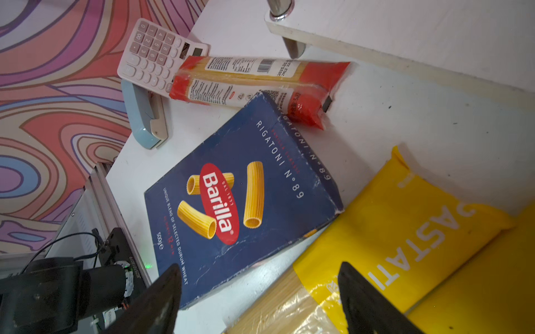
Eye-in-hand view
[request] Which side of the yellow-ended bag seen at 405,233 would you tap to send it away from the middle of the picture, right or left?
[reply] left
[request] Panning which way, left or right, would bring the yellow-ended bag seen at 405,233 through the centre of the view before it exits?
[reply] right
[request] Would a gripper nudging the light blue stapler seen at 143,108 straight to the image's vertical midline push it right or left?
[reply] right
